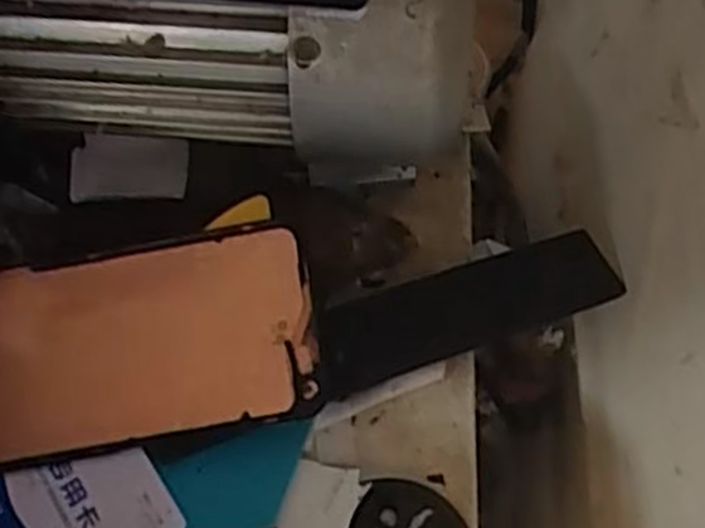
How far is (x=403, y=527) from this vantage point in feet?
1.05

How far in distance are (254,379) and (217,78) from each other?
10.2 centimetres

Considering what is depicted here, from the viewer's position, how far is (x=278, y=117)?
311 mm

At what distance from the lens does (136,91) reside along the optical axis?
0.30 m

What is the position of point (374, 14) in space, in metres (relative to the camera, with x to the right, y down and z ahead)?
(0.007, -0.077, 0.280)

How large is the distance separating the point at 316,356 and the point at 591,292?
0.12 m

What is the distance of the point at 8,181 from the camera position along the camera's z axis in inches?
14.32

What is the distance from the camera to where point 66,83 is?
308 mm

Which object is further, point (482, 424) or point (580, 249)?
point (482, 424)

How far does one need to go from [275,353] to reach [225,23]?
113mm

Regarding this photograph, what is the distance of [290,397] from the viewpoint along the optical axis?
1.025 ft

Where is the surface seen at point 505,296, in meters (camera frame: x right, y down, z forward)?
(0.059, 0.012, 0.357)

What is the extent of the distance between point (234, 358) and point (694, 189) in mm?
164

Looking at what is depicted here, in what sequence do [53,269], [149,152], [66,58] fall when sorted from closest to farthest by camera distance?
[66,58]
[53,269]
[149,152]

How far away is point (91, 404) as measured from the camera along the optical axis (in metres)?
0.32

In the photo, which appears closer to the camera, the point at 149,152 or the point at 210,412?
the point at 210,412

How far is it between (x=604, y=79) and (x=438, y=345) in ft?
0.53

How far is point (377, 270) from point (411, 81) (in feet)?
0.31

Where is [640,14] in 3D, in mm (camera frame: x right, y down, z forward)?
(117, -102, 370)

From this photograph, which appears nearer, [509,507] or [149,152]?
[149,152]

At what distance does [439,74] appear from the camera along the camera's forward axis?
28.6 centimetres

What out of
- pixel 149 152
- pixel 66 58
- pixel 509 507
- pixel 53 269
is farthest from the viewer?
pixel 509 507

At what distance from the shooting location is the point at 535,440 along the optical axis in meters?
0.45
